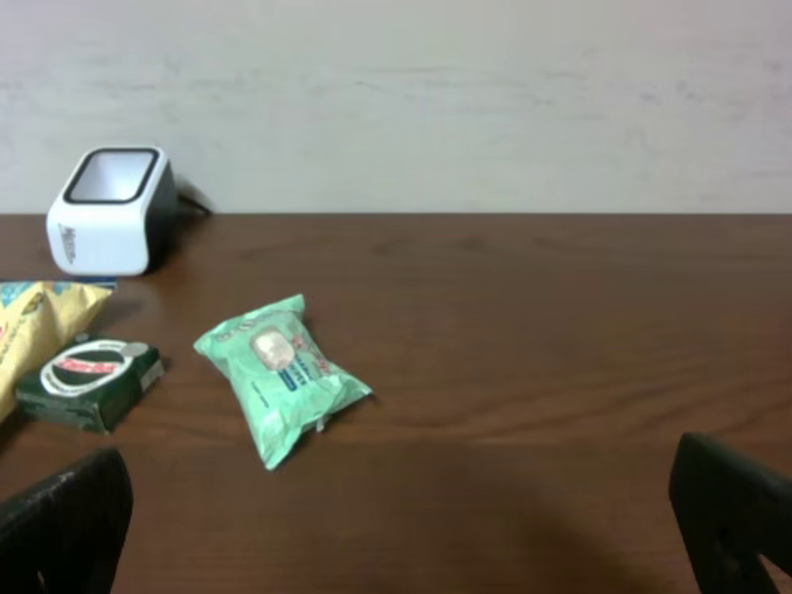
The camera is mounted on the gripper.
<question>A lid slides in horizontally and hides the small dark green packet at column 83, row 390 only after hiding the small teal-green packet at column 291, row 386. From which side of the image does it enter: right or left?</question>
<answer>right</answer>
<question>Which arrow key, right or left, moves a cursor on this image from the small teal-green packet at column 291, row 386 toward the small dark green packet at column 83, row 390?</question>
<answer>left</answer>
